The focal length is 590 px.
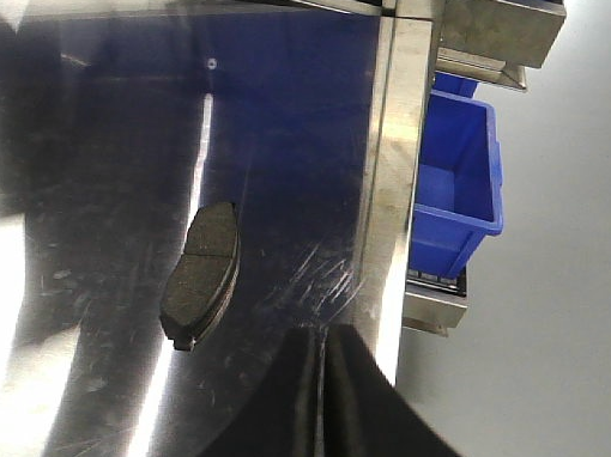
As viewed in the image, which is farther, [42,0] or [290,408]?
[42,0]

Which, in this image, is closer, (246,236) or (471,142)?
(246,236)

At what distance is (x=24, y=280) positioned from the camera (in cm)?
37.9

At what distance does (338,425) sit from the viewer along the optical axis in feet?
0.30

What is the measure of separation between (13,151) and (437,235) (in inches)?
28.48

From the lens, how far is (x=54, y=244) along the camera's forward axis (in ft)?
1.31

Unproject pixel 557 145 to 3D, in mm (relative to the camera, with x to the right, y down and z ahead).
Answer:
(723, -239, 1687)

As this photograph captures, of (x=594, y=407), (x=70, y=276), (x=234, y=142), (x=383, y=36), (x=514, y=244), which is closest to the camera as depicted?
(x=70, y=276)

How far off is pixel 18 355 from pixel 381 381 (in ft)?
0.99

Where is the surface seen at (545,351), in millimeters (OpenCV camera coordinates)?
(504, 258, 1239)

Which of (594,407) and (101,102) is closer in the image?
(101,102)

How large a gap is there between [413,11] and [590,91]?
1.51 metres

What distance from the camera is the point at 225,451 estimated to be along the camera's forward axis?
7.8cm

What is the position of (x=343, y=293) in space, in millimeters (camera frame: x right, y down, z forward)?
(24, 41, 374)

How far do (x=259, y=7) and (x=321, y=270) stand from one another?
35.4 centimetres

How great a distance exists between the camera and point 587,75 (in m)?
1.92

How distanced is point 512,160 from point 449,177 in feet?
1.40

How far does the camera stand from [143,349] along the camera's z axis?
1.136 ft

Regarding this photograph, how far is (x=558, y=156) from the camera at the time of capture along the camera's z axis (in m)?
1.66

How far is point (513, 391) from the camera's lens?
1.18m

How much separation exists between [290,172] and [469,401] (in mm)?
880

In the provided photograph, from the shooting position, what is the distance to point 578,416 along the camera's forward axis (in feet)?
3.75

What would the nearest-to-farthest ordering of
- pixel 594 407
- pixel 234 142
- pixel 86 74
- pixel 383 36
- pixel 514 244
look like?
pixel 234 142, pixel 86 74, pixel 383 36, pixel 594 407, pixel 514 244
